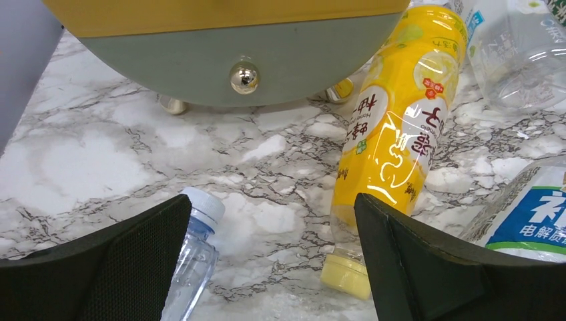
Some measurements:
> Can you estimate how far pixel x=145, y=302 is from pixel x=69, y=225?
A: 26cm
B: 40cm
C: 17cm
C
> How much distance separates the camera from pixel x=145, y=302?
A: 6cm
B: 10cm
B
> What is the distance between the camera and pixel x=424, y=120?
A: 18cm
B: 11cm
A
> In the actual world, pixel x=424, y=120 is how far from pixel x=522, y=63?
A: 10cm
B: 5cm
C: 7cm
A
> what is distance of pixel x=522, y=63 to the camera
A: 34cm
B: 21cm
B
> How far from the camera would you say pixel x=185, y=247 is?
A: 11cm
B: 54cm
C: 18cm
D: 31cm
C
